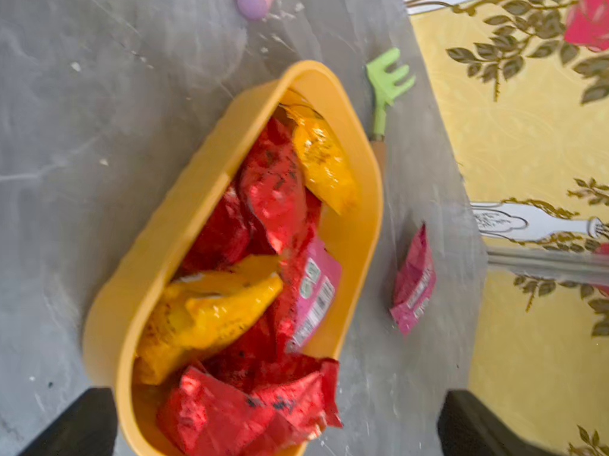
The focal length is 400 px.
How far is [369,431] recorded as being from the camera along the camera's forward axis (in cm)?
50.3

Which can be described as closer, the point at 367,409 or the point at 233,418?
the point at 233,418

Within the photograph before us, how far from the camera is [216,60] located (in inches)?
10.86

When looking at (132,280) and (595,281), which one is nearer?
(132,280)

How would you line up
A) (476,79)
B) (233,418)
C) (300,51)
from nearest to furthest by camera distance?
(233,418), (300,51), (476,79)

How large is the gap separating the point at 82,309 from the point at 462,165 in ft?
2.461

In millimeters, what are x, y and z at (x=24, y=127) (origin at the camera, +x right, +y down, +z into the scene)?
(-139, -46, 182)

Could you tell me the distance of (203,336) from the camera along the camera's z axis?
18.3cm

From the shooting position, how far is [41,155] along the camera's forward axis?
0.620ft

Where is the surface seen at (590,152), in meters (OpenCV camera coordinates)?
(0.464, -0.120, 0.687)

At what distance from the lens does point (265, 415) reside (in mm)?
189

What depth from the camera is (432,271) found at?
1.789 ft

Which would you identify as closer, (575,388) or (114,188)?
(114,188)

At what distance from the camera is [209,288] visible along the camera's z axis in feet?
0.595

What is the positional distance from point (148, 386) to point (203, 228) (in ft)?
0.274

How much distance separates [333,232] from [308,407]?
0.147 meters

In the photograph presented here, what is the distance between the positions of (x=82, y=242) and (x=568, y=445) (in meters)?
0.875

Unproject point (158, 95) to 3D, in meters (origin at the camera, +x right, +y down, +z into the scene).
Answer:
(-0.093, -0.079, 0.240)

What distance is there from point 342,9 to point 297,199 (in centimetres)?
28.1

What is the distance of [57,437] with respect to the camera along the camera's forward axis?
7.9 centimetres

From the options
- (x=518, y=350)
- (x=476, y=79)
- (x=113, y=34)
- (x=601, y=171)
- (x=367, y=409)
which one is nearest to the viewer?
(x=113, y=34)

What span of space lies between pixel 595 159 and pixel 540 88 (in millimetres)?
167

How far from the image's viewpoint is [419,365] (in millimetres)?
626
